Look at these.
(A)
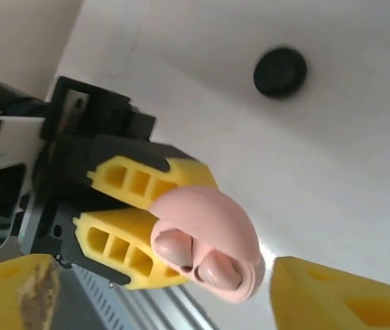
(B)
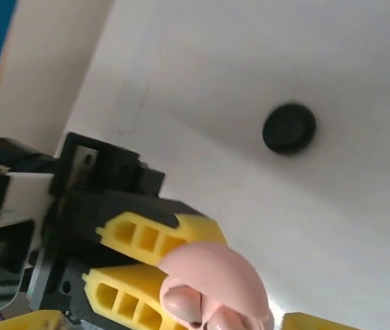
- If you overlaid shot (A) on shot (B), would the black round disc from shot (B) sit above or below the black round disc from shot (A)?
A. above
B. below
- B. below
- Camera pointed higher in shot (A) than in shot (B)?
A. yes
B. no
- B. no
